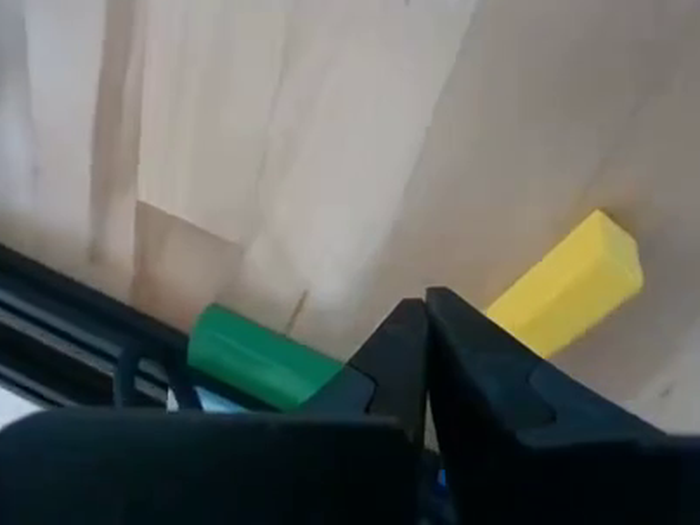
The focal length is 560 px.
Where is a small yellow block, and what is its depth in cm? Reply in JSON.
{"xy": [584, 279], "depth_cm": 14.6}
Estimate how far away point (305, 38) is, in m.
0.16
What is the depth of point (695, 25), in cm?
12.9
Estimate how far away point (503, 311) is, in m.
0.17
